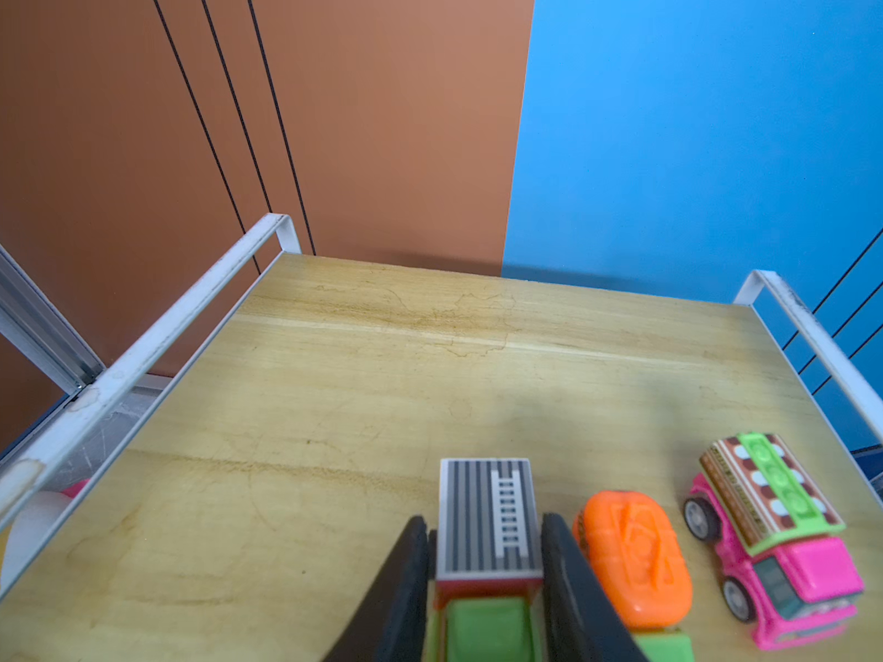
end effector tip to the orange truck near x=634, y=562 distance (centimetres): 3.7
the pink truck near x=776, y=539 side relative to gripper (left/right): right
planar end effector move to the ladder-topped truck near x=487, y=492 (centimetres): 0.0 left and 0.6 up
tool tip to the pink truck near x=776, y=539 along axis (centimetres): 0.6
